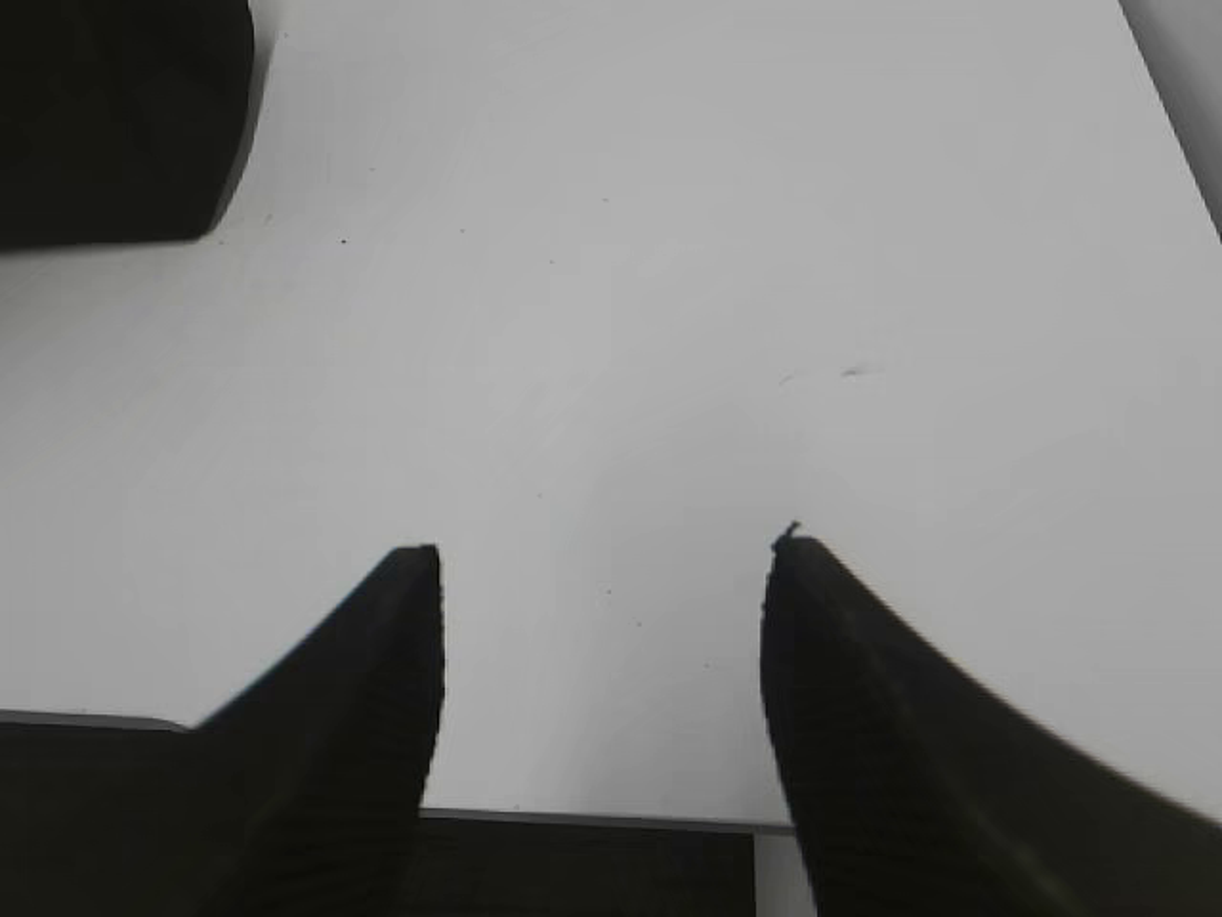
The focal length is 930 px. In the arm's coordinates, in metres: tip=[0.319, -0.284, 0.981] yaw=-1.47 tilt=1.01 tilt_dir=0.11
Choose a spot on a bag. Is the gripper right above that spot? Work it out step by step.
Bag: pixel (117, 117)
Spot straight below the gripper: (610, 862)
Gap right in the picture ≈ -0.194 m
Gap up in the picture ≈ 0.269 m
Picture right, in the arm's axes = (cos(yaw), sin(yaw)) = (cos(-1.47), sin(-1.47)) = (0.101, -0.995)
Picture up, in the arm's axes = (-sin(yaw), cos(yaw)) = (0.995, 0.101)
Move = gap right × picture right + gap up × picture up = -0.194 × (0.101, -0.995) + 0.269 × (0.995, 0.101) = (0.248, 0.220) m
New position = tip + move = (0.319, -0.284) + (0.248, 0.220) = (0.567, -0.064) m
Distance to move = √(0.248² + 0.220²) = 0.332 m
Lined up (within 0.02 m)? 0.332 ≥ 0.02, so no
